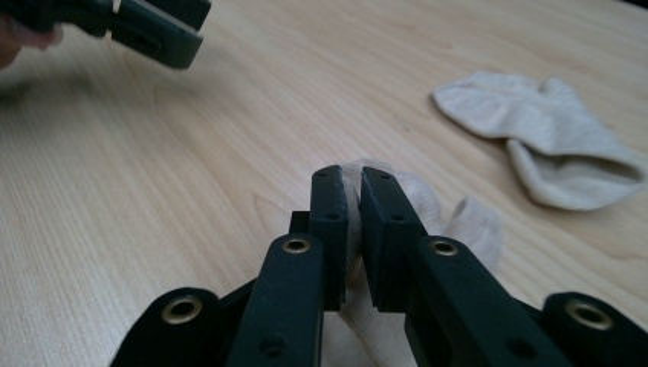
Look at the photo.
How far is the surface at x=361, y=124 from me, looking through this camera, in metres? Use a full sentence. The surface at x=361, y=124 lies at roughly 0.220 m from the camera.
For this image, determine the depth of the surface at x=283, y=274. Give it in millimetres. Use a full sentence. Measured from the camera, the surface at x=283, y=274 is 61 mm away.
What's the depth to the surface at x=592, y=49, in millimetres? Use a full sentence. The z-distance from the camera to the surface at x=592, y=49 is 296 mm.
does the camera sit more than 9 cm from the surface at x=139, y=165 Yes
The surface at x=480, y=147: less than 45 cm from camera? Yes
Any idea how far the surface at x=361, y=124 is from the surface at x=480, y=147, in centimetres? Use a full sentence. The real-world distance between the surface at x=361, y=124 and the surface at x=480, y=147 is approximately 7.7 cm.
